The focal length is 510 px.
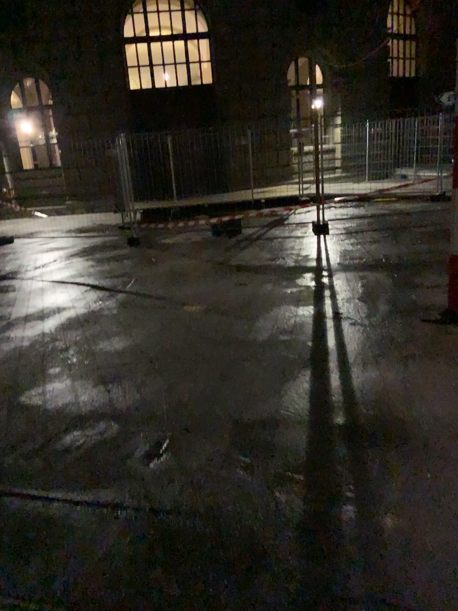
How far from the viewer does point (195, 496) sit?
207cm

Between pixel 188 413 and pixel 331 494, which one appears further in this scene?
pixel 188 413

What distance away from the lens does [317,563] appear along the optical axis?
171cm

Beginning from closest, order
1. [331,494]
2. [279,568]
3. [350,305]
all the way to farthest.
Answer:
[279,568] < [331,494] < [350,305]

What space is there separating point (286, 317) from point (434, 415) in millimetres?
1922

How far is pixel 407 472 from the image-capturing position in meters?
2.16

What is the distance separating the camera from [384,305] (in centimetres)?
448

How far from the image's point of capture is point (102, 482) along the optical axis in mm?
2215

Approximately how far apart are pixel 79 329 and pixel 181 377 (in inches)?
57.6

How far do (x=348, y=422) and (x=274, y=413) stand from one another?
0.40m

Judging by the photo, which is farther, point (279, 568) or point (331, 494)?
point (331, 494)

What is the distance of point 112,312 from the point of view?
187 inches

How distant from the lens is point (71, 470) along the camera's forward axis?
2316 millimetres

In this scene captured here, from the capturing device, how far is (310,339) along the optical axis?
386cm

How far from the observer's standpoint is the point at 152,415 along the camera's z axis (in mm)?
2801

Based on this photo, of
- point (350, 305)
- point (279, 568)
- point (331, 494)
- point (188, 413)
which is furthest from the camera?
point (350, 305)

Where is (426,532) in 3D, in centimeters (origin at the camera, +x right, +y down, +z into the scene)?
(71, 83, 181)

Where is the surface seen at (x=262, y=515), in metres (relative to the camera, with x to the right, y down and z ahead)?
(0.13, 0.83, 1.94)

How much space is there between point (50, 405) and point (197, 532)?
1.48 metres

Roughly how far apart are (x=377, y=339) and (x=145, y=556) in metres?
2.46

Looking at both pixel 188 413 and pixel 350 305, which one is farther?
pixel 350 305

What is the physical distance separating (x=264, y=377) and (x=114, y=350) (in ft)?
4.09

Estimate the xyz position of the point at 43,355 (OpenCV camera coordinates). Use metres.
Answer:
(-1.40, 0.43, 3.84)
